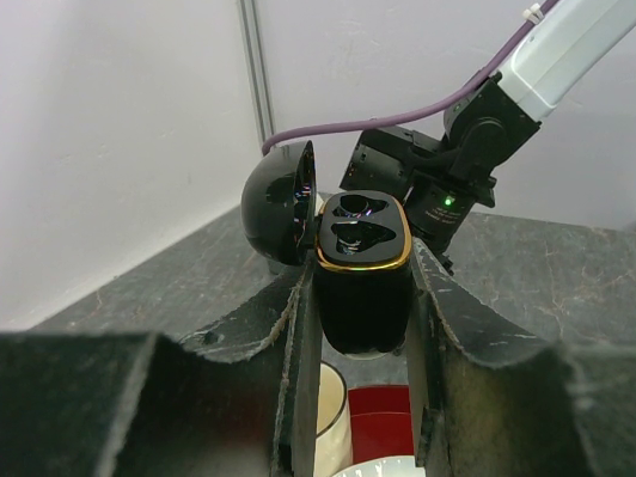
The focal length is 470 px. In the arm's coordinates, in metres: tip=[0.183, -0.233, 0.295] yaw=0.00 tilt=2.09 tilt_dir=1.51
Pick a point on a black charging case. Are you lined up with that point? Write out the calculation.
Black charging case: at (364, 304)
Spot straight below the gripper: (367, 250)
Error right in the image ≈ -0.001 m
Error up in the image ≈ -0.030 m
Image right, in the arm's axes = (cos(yaw), sin(yaw)) = (cos(0.00), sin(0.00)) = (1.000, 0.000)
Image up, in the arm's axes = (-sin(yaw), cos(yaw)) = (0.000, 1.000)
Move = error right × image right + error up × image up = -0.001 × (1.000, 0.000) + (-0.030) × (0.000, 1.000) = (-0.001, -0.030) m
Goal = tip + move = (0.183, -0.233) + (-0.001, -0.030) = (0.182, -0.263) m
Distance to move = √((-0.001)² + (-0.030)²) = 0.030 m
Lined up (within 0.02 m)? 0.030 ≥ 0.02, so no
